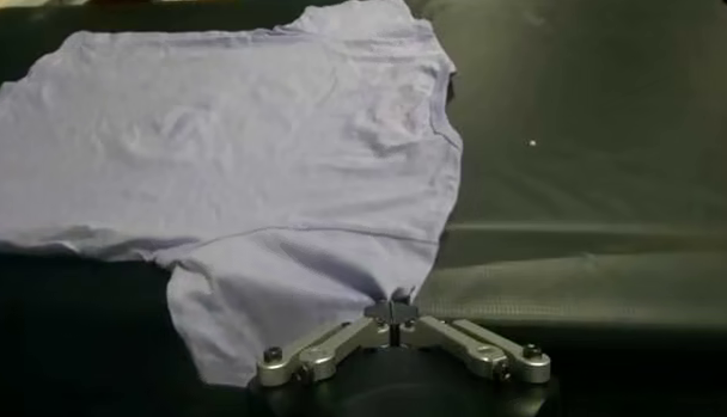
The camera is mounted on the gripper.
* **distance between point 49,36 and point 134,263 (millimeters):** 551
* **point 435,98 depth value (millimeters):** 423
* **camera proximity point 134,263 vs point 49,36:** point 134,263
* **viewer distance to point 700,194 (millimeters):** 306
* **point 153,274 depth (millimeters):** 290
